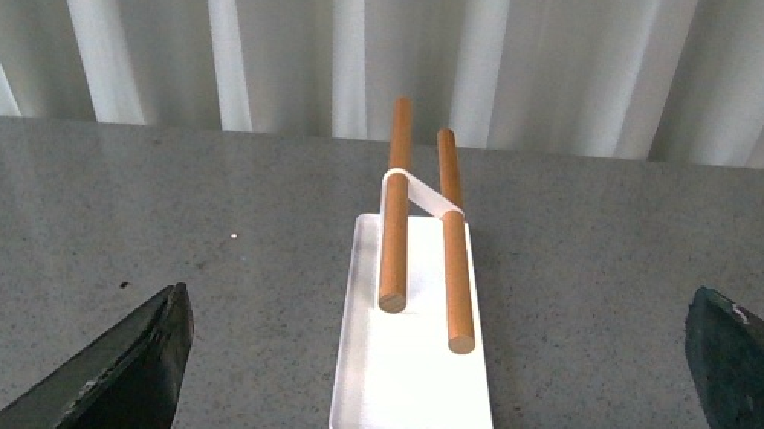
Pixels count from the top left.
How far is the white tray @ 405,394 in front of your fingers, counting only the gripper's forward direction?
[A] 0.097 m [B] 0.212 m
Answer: B
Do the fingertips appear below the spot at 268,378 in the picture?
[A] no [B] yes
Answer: A
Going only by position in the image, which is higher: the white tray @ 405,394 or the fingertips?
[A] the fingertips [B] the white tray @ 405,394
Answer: A
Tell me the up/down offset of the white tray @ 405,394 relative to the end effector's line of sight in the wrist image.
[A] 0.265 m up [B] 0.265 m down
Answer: B
